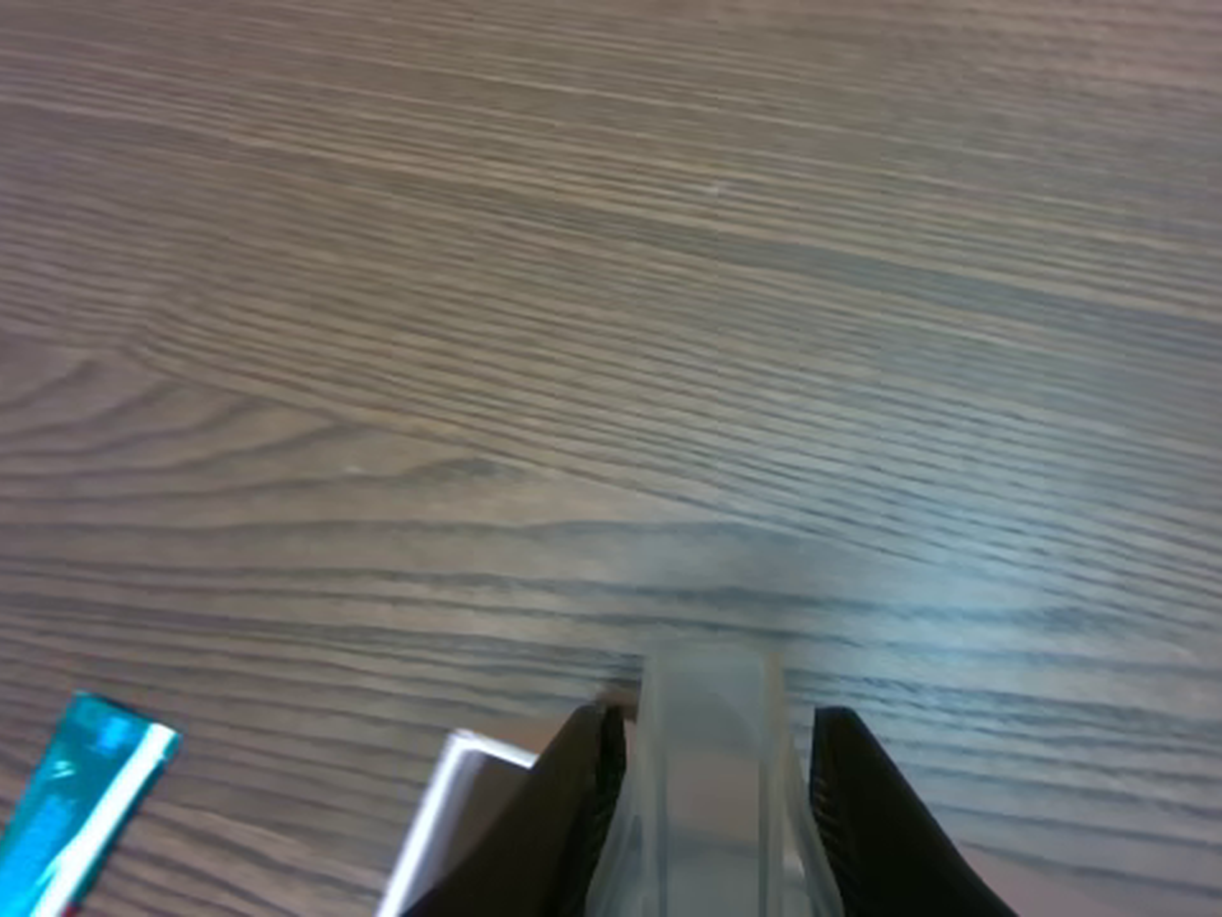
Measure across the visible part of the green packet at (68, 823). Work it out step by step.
True size ≈ 2.7 cm
Edge pixels: (22, 799), (108, 844)
Size in the image = √((108 - 22)² + (844 - 799)²) = 97 px
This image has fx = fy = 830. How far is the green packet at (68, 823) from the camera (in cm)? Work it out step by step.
Distance from the camera = focal length × true size / size in the image = 830 × 2.7 / 97 = 23.1 cm
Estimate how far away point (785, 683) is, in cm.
23.1
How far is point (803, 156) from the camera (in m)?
0.275
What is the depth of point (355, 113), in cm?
29.3
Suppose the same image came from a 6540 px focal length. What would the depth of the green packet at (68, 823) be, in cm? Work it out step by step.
Distance from the camera = focal length × true size / size in the image = 6540 × 2.7 / 97 = 182.0 cm
